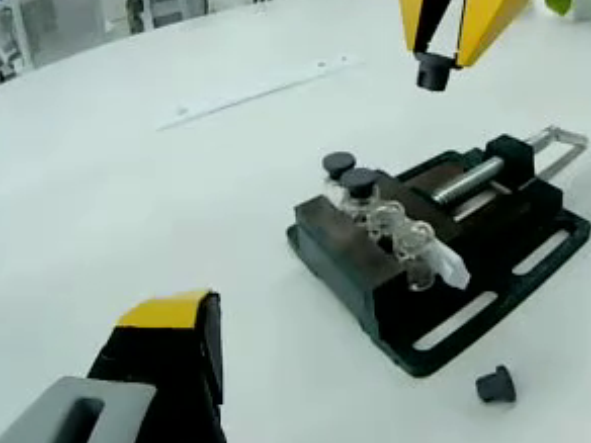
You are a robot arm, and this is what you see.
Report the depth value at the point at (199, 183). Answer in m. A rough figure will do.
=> 0.37 metres
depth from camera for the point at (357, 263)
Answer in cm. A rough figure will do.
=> 21 centimetres
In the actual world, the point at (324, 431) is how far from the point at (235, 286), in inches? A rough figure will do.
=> 4 inches
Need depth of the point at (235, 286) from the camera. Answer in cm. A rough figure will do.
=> 27 centimetres
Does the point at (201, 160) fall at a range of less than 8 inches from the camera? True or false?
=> false
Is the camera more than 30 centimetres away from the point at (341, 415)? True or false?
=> false
